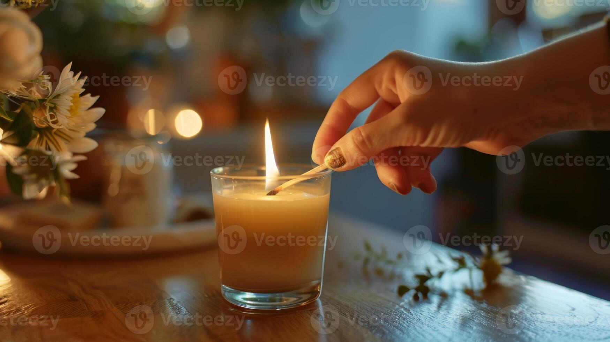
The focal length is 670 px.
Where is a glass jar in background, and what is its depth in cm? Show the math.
Location: (138, 183)
Edge pixels: (133, 139), (141, 226)
Apparent size = √((141 - 133)² + (226 - 139)²) = 87 px
Actual size ≈ 8.2 cm
Distance = focal length · actual size / apparent size = 670 · 8.2 / 87 = 63.1 cm
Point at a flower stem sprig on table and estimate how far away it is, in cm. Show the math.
Location: (439, 270)
Edge pixels: (363, 270), (509, 262)
Apparent size = √((509 - 363)² + (270 - 262)²) = 146 px
Actual size ≈ 10.7 cm
Distance = focal length · actual size / apparent size = 670 · 10.7 / 146 = 49.1 cm
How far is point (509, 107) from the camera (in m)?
0.433
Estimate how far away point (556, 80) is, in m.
0.421
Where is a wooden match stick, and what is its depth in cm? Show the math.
Location: (298, 179)
Edge pixels: (266, 195), (326, 165)
Apparent size = √((326 - 266)² + (195 - 165)²) = 67 px
Actual size ≈ 4.2 cm
Distance = focal length · actual size / apparent size = 670 · 4.2 / 67 = 42.0 cm
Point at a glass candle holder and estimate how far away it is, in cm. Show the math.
Location: (270, 236)
Edge pixels: (263, 166), (275, 308)
Apparent size = √((275 - 263)² + (308 - 166)²) = 143 px
Actual size ≈ 9.0 cm
Distance = focal length · actual size / apparent size = 670 · 9.0 / 143 = 42.2 cm
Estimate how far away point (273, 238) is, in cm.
42.0
